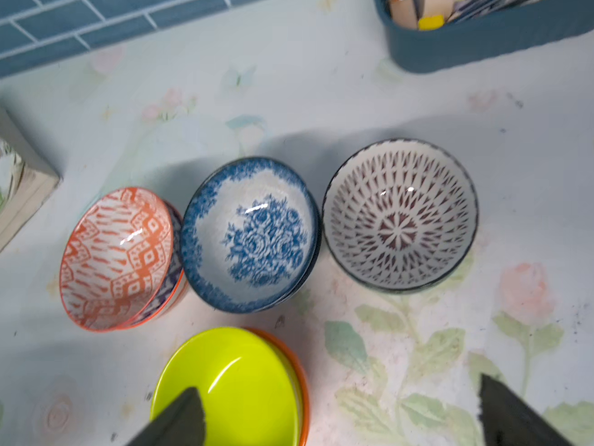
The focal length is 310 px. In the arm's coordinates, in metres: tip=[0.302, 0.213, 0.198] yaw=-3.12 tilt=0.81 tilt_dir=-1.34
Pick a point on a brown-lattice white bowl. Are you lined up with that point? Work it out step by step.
Brown-lattice white bowl: at (399, 215)
Going straight down, the gripper lands at: (382, 354)
Error right in the image: about 0.021 m
Error up in the image: about 0.111 m
Image right, in the arm's axes = (cos(yaw), sin(yaw)) = (cos(-3.12), sin(-3.12)) = (-1.000, -0.022)
Image up, in the arm's axes = (-sin(yaw), cos(yaw)) = (0.022, -1.000)
Move = error right * image right + error up * image up = 0.021 * (-1.000, -0.022) + 0.111 * (0.022, -1.000) = (-0.019, -0.111) m
Target = tip + move = (0.302, 0.213) + (-0.019, -0.111) = (0.283, 0.102) m
Length of the move = sqrt((-0.019)^2 + (-0.111)^2) = 0.113 m
Lined up (within 0.02 m)? 0.113 >= 0.02, so no
